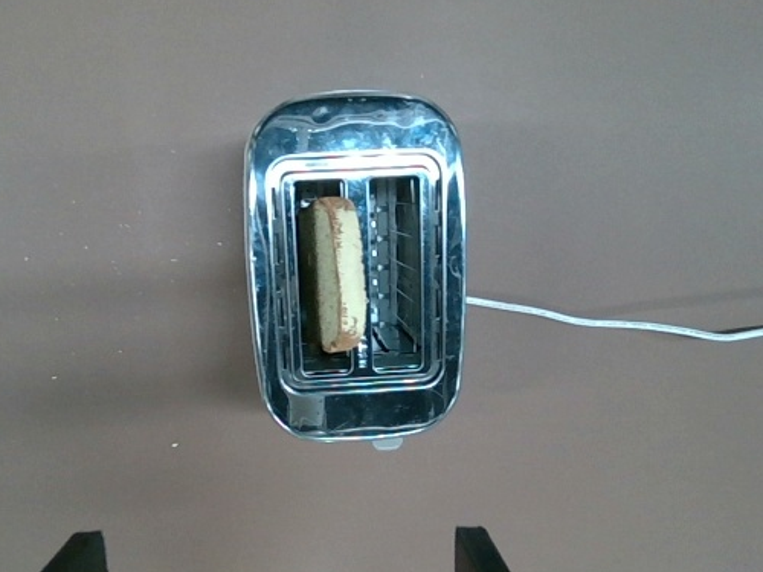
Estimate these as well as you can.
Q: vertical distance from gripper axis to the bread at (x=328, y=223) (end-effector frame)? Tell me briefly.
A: Approximately 99 mm up.
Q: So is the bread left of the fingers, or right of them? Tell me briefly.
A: Right for the bread.
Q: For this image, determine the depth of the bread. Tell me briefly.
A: Close to 376 mm.
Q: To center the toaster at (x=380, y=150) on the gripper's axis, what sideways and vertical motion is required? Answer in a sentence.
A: Shift 53 mm right and 149 mm up.
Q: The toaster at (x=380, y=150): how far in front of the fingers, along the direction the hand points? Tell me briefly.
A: 252 mm more.
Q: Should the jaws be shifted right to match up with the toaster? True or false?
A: true
